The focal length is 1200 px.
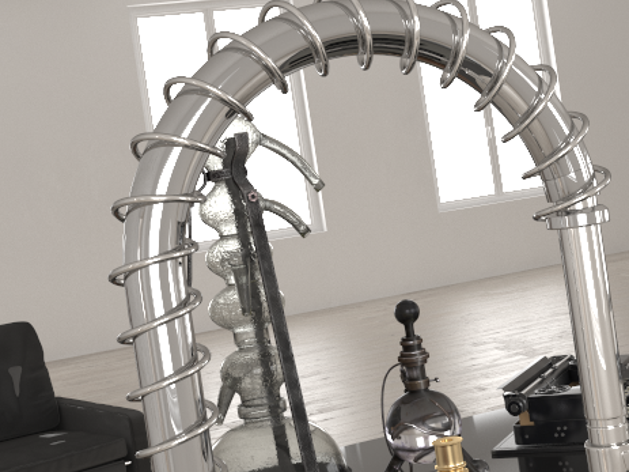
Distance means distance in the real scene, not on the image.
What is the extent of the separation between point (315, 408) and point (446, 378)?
907 mm

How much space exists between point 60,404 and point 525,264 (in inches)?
359

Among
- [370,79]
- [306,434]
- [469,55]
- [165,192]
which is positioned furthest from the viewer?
[370,79]

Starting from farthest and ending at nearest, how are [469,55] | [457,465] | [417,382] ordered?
[417,382] > [457,465] > [469,55]

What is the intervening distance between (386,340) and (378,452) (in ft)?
25.3

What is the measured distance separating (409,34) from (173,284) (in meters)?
0.12

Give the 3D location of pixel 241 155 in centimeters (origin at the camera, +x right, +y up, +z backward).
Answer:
(-10, 11, -164)

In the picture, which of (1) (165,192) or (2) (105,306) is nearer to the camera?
(1) (165,192)

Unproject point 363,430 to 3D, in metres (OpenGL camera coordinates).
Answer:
(0.27, -1.06, -6.62)

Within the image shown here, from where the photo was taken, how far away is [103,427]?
5073 mm

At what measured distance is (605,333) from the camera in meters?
0.43

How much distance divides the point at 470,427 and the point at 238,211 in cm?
88

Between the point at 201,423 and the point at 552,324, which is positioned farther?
the point at 552,324

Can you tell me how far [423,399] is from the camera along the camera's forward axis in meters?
1.82

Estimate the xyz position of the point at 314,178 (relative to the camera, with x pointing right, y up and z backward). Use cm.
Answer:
(0, 8, -171)

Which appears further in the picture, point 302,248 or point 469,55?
point 302,248

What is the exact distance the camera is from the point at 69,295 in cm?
1224

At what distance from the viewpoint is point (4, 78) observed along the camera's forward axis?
12.0m

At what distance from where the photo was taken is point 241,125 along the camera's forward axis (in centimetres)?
164

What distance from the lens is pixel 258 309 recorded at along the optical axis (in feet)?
5.37

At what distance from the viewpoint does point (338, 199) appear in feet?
43.1

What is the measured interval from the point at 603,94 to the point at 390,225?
3179 mm

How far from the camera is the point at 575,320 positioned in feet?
1.41
